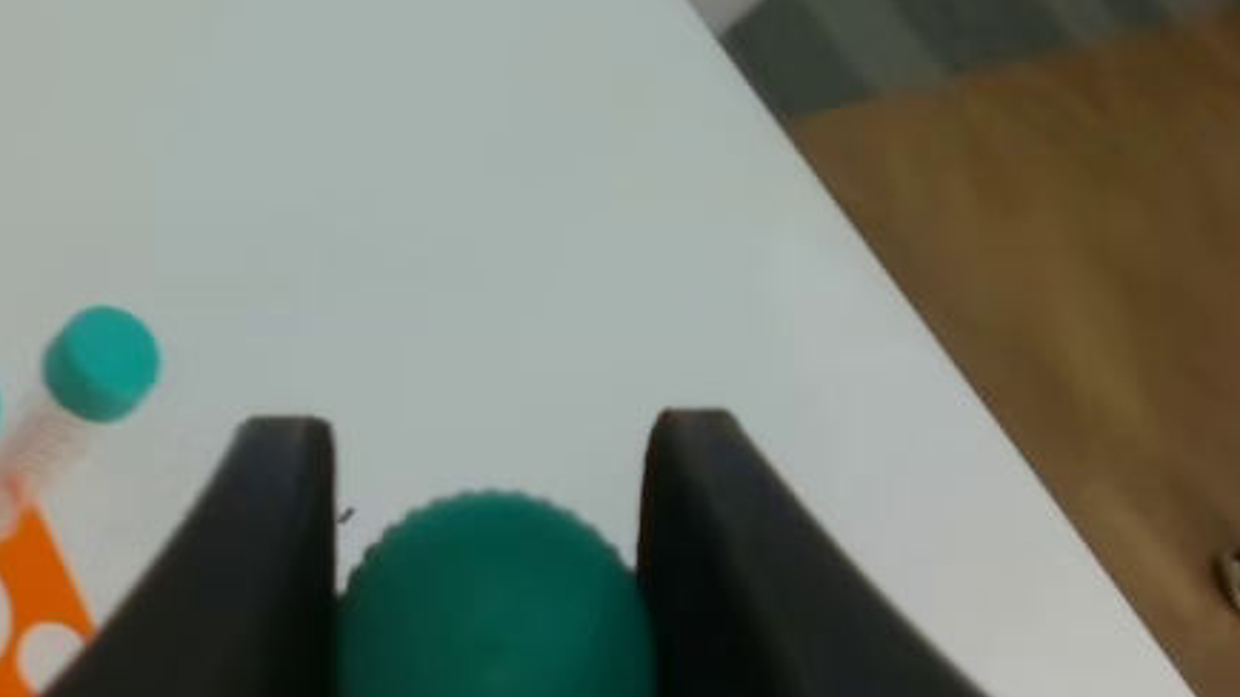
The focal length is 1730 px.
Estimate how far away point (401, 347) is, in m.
0.530
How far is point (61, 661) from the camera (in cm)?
36.2
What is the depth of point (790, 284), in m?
0.674
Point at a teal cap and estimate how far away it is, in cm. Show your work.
Location: (492, 649)
Endpoints: (338, 642), (652, 642)
Span in the image = 652 - 338 = 314 px
True span ~ 2.0 cm
Depth = focal length * true span / span in the image = 1730 * 2.0 / 314 = 11.0 cm
